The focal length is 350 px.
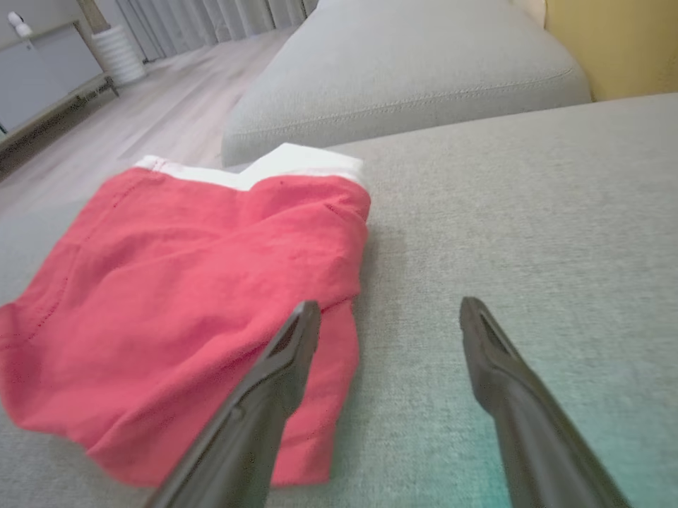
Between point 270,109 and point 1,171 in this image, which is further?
point 1,171

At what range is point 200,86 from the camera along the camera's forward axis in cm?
234.9

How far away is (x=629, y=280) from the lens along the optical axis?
0.445ft

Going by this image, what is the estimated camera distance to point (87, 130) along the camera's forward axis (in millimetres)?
2231

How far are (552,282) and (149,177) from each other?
21.7 cm

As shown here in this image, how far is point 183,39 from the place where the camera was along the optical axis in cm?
348.2

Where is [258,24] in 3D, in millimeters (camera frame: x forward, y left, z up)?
(3325, 704, 2036)

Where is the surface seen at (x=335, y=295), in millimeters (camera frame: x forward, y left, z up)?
(137, 1, -16)

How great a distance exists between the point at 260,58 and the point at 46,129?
4.969 ft

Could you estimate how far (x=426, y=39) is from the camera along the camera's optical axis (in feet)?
1.839

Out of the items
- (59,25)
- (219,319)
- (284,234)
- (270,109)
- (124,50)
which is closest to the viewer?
(219,319)

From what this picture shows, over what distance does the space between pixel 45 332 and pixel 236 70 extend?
2656 mm

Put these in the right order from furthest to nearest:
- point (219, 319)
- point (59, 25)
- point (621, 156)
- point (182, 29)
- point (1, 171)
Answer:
point (182, 29) → point (59, 25) → point (1, 171) → point (621, 156) → point (219, 319)

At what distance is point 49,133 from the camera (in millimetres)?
2440

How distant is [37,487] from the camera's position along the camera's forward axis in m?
0.146

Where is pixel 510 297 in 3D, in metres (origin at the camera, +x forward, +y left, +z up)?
(0.146, -0.077, -0.019)

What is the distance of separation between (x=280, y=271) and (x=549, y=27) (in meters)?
0.747

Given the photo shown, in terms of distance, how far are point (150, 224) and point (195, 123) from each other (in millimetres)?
1819

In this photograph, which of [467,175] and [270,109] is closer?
[467,175]

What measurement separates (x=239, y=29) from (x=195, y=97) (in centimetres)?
163.1

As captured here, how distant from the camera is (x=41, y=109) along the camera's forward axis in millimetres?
2200

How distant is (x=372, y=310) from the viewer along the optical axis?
161mm

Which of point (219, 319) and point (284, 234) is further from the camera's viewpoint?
point (284, 234)
